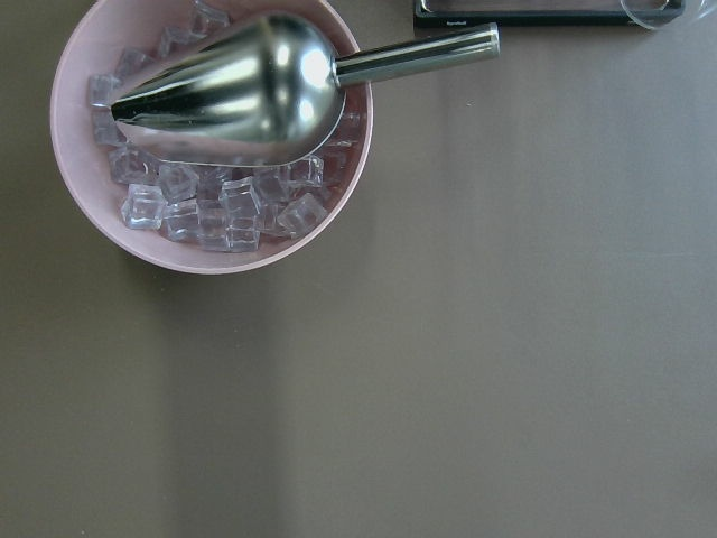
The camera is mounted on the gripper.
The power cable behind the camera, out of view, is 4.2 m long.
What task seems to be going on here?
Ice cubes are apparently being scooped from or into a container.
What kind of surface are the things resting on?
A plain grey-brown tabletop
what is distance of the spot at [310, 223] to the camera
0.345 meters
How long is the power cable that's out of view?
4.2 m
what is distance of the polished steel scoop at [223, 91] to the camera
0.309 meters
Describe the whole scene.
A pink round container of clear ice cubes sits at the upper left, with a shiny metal scoop lying across it. At the top edge, a black-framed object and part of something clear and rounded are partly in view. The rest of the plain grey-brown surface is mostly empty.
